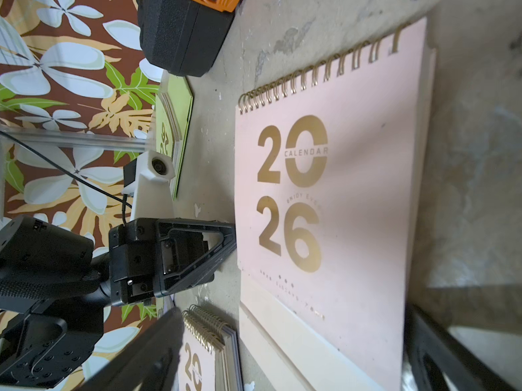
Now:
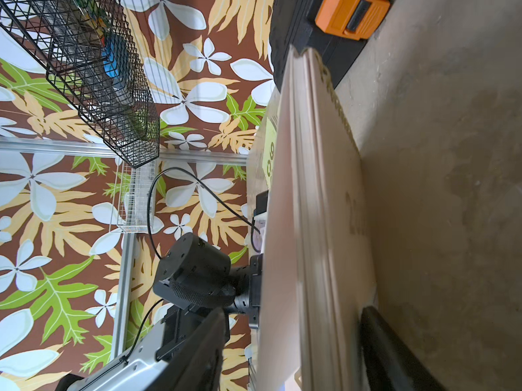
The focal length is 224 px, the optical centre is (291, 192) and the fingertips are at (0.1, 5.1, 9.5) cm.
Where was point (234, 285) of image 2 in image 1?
[100, 270]
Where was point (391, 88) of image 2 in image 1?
[252, 66]
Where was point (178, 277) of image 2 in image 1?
out of view
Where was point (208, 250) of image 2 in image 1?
[52, 234]
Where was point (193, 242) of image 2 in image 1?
[22, 225]
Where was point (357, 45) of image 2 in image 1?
[222, 18]
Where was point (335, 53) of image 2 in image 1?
[198, 22]
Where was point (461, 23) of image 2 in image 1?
[294, 4]
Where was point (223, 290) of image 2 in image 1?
[83, 278]
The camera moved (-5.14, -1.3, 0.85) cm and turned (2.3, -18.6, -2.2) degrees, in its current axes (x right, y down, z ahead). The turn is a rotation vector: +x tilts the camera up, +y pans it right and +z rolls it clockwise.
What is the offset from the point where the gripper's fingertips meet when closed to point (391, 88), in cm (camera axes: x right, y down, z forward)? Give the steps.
Same point in image 1: (252, 66)
Lens distortion: small
Without the rotation = (252, 66) rotated by (-2.3, 18.6, 2.2) degrees = (330, 78)
Disparity in x = 330 - 391 = -61 px
Pixels from centre = 330 - 291 = 39 px
Depth = (focal length * move right - pixels from centre * move ahead) / disparity = (224 * (-5.14) - 39 * 0.85) / (-61) = (-1151.36 - 33.15) / (-61) = -1184.51 / (-61) = 19.4 cm
Right of the camera ~ 8.6 cm
Down from the camera ~ -8.4 cm
From the fingertips = (right, down, depth) - fingertips = (8.6, -8.4, 19.4) - (0.1, 5.1, 9.5) = (8.5, -13.5, 9.9) cm
If I closed now, would that point be between the fingertips? no
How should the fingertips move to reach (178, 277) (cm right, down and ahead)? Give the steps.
Same point in image 1: out of view, so can't triangulate
Estimated depth ~ 25.3 cm
Right of the camera ~ -12.8 cm
Down from the camera ~ 9.0 cm
From the fingertips = (right, down, depth) - fingertips = (-12.8, 9.0, 25.3) - (0.1, 5.1, 9.5) = (-12.9, 3.9, 15.8) cm
If I closed now, would that point be between the fingertips? no
